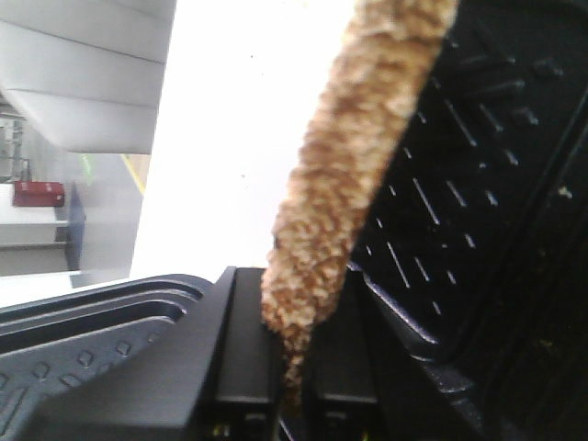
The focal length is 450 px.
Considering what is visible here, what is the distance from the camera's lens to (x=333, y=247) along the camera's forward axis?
8.6cm

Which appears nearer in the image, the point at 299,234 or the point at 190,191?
the point at 299,234

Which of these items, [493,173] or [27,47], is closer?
[493,173]

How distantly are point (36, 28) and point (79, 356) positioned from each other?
1168mm

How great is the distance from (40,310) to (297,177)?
16.6cm

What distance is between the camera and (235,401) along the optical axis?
0.073 m

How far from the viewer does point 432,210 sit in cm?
14.4

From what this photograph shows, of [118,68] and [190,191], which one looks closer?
[190,191]

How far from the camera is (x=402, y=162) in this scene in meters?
0.155

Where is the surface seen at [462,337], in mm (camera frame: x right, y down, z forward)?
(49, 40, 132)

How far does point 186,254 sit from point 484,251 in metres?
0.373

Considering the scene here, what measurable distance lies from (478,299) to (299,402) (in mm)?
63

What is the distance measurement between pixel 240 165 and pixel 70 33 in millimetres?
994

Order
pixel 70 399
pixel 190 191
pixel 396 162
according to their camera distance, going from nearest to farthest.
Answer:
pixel 70 399, pixel 396 162, pixel 190 191

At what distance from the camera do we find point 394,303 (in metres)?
0.155

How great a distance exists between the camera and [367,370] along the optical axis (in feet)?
0.257

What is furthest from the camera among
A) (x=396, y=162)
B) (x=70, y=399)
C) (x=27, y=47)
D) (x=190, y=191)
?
(x=27, y=47)

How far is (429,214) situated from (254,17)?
270 millimetres

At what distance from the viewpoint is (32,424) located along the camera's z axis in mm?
61

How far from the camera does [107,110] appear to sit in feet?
3.932

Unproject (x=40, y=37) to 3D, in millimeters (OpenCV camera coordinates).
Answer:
(-622, -399, 1113)

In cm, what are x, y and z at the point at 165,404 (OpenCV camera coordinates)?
(-1.8, 2.9, 6.4)

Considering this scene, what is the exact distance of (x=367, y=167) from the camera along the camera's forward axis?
0.082 m
